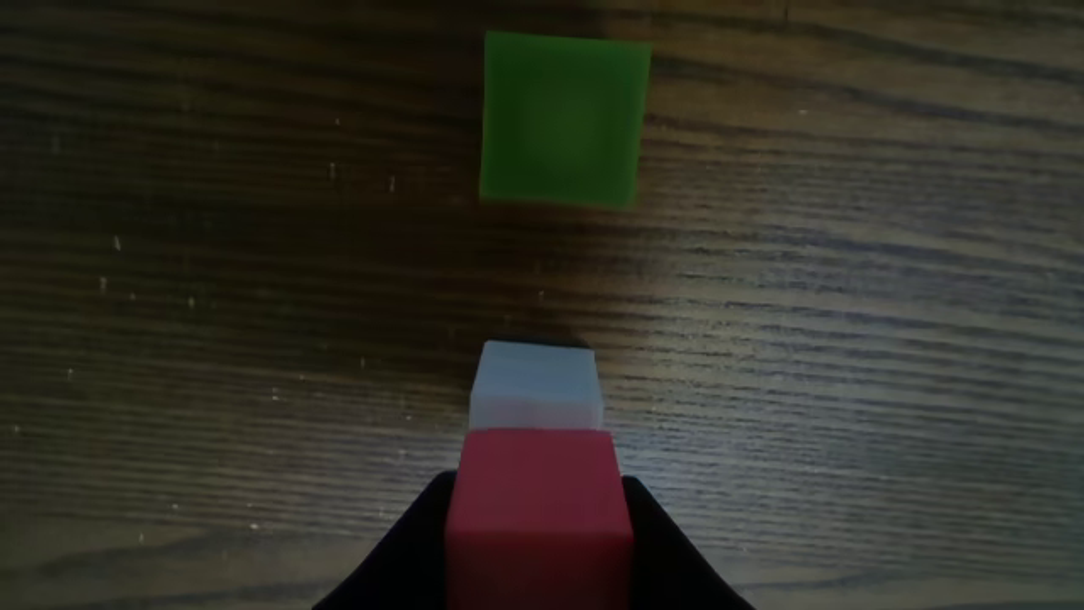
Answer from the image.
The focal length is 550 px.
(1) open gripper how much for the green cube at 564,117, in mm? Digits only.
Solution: 26
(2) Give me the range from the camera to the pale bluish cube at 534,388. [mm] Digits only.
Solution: 108
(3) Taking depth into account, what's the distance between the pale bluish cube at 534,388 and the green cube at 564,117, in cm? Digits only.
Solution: 5.1
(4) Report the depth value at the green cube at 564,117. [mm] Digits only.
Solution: 88
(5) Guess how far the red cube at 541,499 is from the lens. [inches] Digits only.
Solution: 3.2
